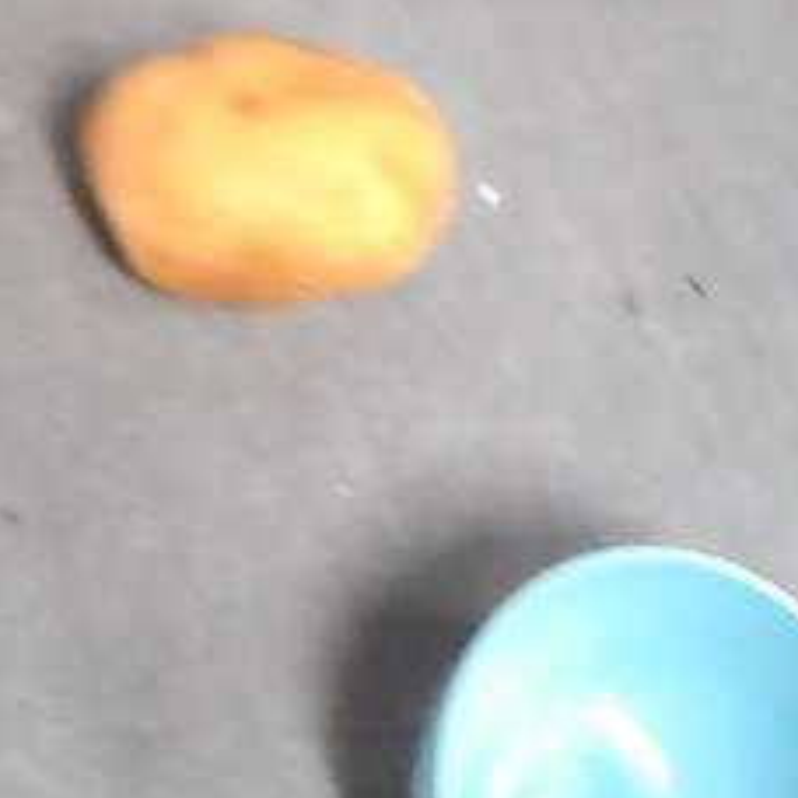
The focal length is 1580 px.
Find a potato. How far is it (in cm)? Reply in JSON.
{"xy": [264, 169], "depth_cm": 36.6}
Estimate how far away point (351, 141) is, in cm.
37.4
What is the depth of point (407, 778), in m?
0.390
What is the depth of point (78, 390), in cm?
38.9
